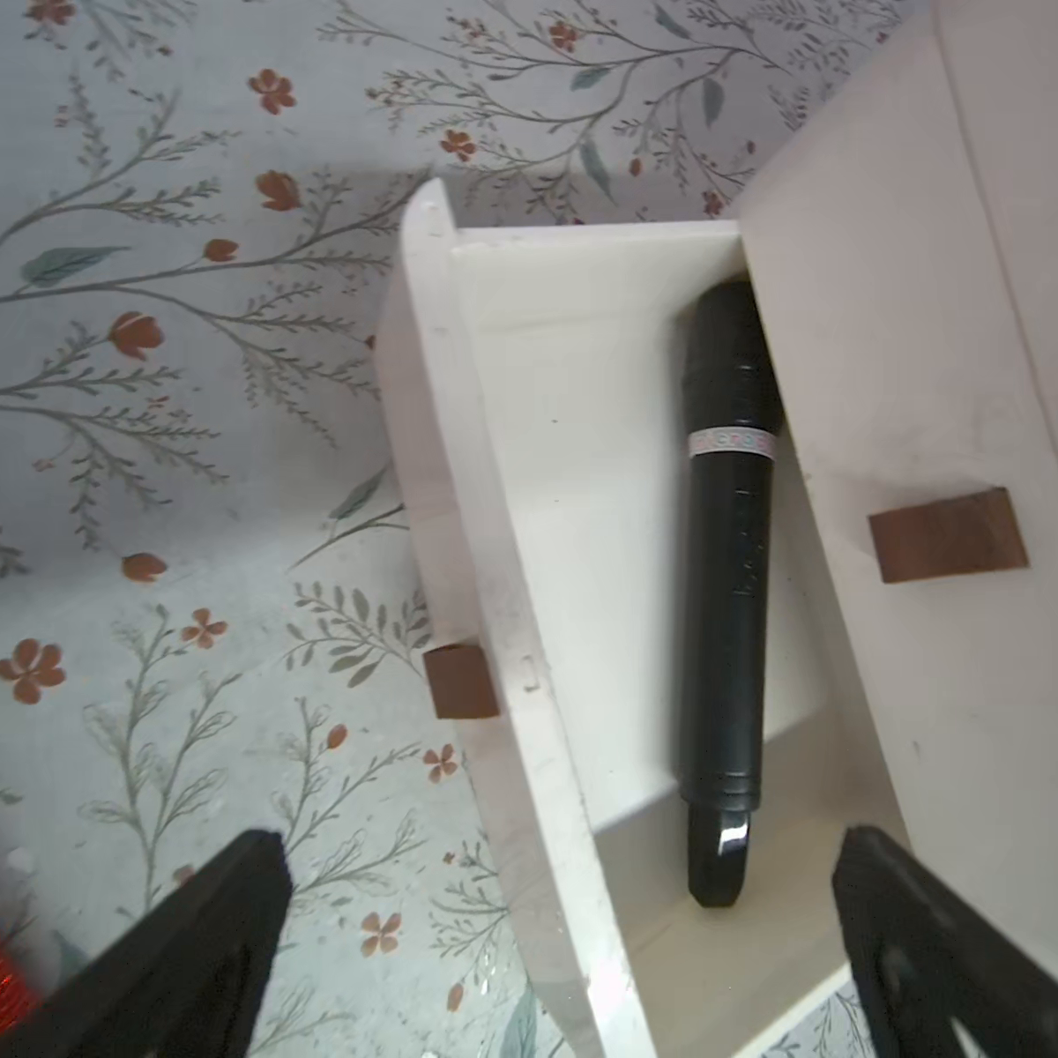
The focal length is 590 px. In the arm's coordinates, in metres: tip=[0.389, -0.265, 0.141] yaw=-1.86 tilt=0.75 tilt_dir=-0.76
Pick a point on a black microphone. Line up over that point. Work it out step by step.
Black microphone: pixel (733, 409)
Spot straight below the gripper: (436, 738)
Gap right in the picture ≈ 0.104 m
Gap up in the picture ≈ 0.117 m
Picture right, in the arm's axes = (cos(yaw), sin(yaw)) = (cos(-1.86), sin(-1.86)) = (-0.285, -0.958)
Picture up, in the arm's axes = (-sin(yaw), cos(yaw)) = (0.958, -0.285)
Move = gap right · picture right + gap up · picture up = 0.104 · (-0.285, -0.958) + 0.117 · (0.958, -0.285) = (0.082, -0.133) m
Goal = tip + move = (0.389, -0.265) + (0.082, -0.133) = (0.471, -0.398) m
Length of the move = √(0.082² + (-0.133)²) = 0.156 m
Already lined up (within 0.02 m)? 0.156 ≥ 0.02, so no
